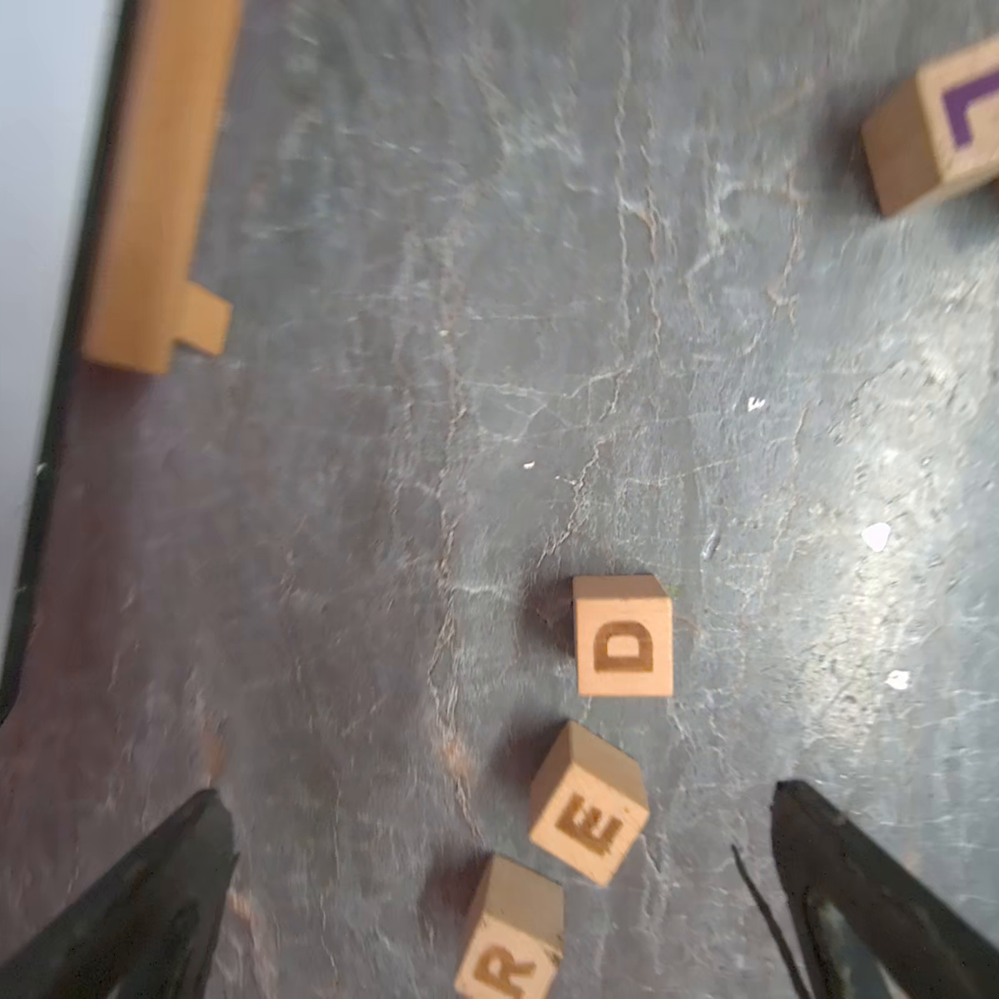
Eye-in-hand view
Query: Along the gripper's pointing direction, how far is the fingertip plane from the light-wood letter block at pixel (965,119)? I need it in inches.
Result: Approximately 4.6 in.
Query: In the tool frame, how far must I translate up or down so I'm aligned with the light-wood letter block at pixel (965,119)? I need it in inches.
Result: 4.1 in up.
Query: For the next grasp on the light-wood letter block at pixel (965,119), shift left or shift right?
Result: Right.
